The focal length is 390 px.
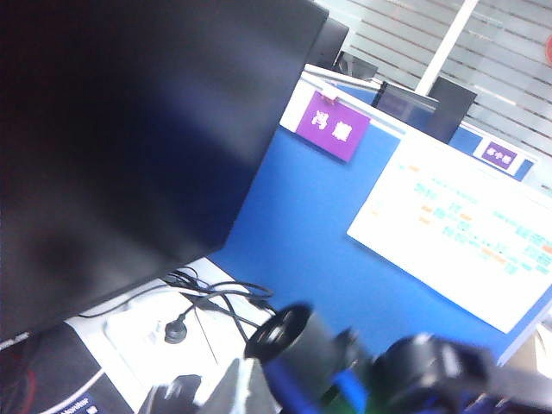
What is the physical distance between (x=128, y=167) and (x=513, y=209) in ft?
1.475

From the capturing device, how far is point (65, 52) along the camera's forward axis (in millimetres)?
238

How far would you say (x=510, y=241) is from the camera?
1.643 ft

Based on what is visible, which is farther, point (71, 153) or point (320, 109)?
point (320, 109)

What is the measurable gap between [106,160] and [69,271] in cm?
11.1

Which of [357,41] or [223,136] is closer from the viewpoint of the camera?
[223,136]

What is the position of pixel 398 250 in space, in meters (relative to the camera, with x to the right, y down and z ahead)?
(0.166, 0.062, 0.567)

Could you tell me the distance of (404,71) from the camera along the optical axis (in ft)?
4.195

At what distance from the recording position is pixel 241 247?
0.710 meters

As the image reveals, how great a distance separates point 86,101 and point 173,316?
16.81 inches

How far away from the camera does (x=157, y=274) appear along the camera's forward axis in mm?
484

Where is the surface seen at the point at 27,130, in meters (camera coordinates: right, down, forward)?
(-0.160, -0.048, 0.246)

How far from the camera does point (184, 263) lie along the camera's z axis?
0.527m

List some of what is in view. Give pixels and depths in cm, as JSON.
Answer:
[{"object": "blue partition", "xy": [310, 224], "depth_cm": 62.6}]

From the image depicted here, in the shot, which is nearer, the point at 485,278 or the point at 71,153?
the point at 71,153

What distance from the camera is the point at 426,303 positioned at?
0.563 metres

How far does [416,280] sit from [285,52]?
359mm

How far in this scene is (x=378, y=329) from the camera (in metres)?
0.608
